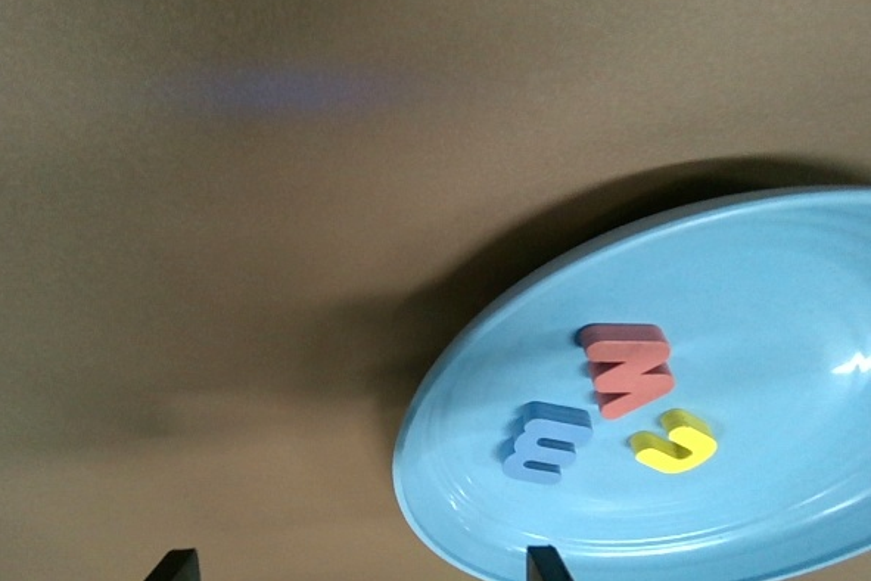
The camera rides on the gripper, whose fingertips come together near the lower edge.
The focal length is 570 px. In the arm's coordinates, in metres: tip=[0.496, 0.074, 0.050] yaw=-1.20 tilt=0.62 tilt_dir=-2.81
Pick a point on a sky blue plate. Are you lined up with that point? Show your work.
Sky blue plate: pixel (768, 559)
Spot straight below the gripper: (375, 412)
Gap right in the picture: about 0.161 m
Gap up in the picture: about -0.067 m
Picture right, in the arm's axes = (cos(yaw), sin(yaw)) = (cos(-1.20), sin(-1.20)) = (0.362, -0.932)
Picture up, in the arm's axes = (-sin(yaw), cos(yaw)) = (0.932, 0.362)
Move = gap right * picture right + gap up * picture up = 0.161 * (0.362, -0.932) + (-0.067) * (0.932, 0.362) = (-0.004, -0.174) m
Target = tip + move = (0.496, 0.074) + (-0.004, -0.174) = (0.492, -0.100) m
Length of the move = sqrt((-0.004)^2 + (-0.174)^2) = 0.174 m
Lined up (within 0.02 m)? 0.174 >= 0.02, so no
